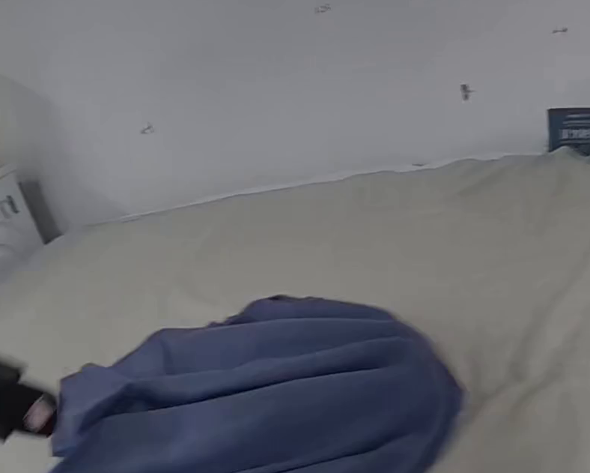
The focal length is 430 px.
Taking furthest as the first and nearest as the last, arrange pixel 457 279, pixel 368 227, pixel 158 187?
pixel 158 187 > pixel 368 227 > pixel 457 279

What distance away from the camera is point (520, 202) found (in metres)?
0.68

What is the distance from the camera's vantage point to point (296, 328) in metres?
0.42

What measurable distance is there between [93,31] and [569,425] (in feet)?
5.27

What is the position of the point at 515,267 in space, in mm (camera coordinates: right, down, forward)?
(284, 33, 499)

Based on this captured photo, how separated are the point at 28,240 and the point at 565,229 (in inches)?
67.35

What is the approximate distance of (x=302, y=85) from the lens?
116.3cm

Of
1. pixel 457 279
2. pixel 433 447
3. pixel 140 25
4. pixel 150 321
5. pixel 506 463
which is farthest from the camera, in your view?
pixel 140 25

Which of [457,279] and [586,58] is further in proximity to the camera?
[586,58]

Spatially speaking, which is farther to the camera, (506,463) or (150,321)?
(150,321)

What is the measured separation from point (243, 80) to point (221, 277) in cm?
72.3

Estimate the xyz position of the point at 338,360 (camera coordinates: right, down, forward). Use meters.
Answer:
(0.036, 0.107, 0.355)

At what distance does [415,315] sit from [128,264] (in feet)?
2.26

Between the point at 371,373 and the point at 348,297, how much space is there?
0.21 m

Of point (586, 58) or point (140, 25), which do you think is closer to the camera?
point (586, 58)

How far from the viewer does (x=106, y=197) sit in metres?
1.52

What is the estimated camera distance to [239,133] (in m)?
1.27

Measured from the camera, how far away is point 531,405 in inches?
11.95

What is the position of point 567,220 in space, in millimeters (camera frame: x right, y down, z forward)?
(422, -41, 575)

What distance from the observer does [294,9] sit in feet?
3.55

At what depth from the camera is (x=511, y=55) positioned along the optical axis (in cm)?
96.1

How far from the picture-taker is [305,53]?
1.13 meters

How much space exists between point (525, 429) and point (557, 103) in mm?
997
